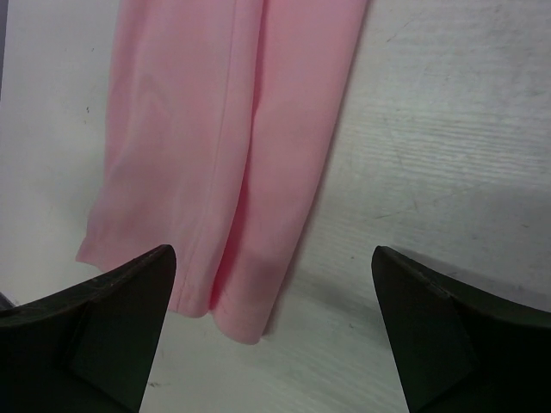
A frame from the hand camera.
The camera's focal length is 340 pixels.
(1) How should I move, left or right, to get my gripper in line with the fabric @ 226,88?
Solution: Left.
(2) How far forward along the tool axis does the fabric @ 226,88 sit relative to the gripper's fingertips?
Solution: ~10.6 cm.
